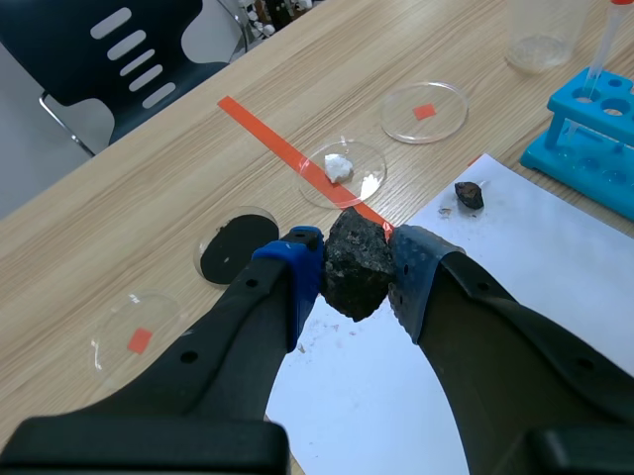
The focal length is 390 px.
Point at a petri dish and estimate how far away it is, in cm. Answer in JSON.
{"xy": [421, 113], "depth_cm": 42.3}
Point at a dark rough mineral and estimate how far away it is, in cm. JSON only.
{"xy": [470, 193], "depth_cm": 33.3}
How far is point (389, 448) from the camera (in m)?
0.263
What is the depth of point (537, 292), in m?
0.294
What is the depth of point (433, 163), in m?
0.384
